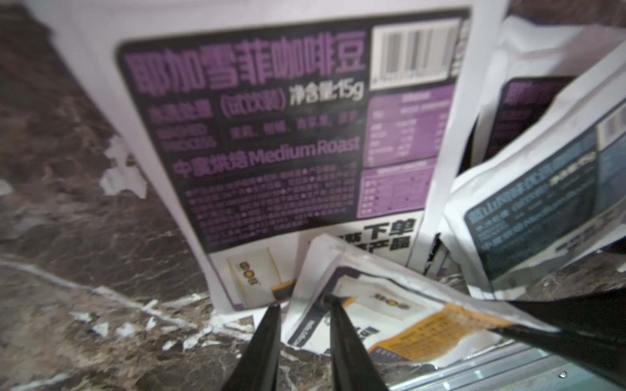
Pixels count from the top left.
**Question:** If the robot must leave behind whichever item appears nearer the bottom of the photo, which of the grey-blue pouch @ (542, 203) or the purple pouches @ (270, 135) does it take?
**Answer:** the purple pouches

**Question:** To shift the view from the purple pouches @ (270, 135) toward the grey-blue pouch @ (542, 203), should the camera pan right or left?
**Answer:** right

**Question:** From the camera's view, does putting your hand on the left side of the grey-blue pouch @ (542, 203) and pushing move the grey-blue pouch @ (542, 203) toward the purple pouches @ (270, 135)?
**Answer:** no

**Question:** If a gradient fades the image to black at its bottom edge, which of the purple pouches @ (270, 135) or the grey-blue pouch @ (542, 203) would be dimmed more?
**Answer:** the grey-blue pouch

